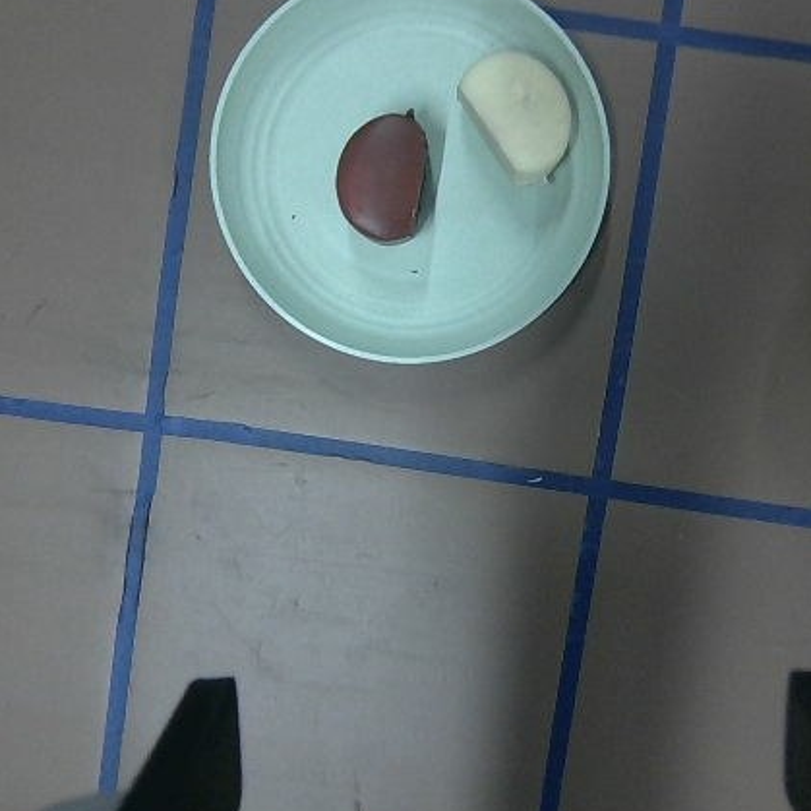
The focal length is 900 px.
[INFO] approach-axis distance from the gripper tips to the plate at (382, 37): 0.324 metres
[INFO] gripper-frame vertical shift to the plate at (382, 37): up: 0.199 metres
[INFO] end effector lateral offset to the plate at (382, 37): left: 0.041 metres
